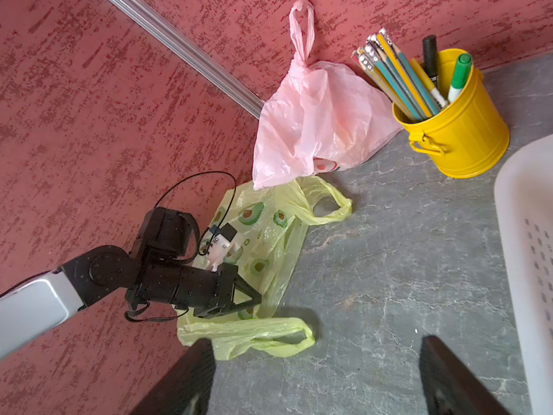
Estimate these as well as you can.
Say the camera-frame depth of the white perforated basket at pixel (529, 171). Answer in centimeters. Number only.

19.9

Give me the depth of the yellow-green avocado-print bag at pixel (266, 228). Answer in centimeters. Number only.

60.2

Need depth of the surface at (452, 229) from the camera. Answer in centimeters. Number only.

32.9

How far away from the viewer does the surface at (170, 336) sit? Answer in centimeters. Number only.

72.3

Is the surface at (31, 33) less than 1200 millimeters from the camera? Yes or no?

Yes.

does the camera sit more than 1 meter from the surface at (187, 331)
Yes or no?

No.

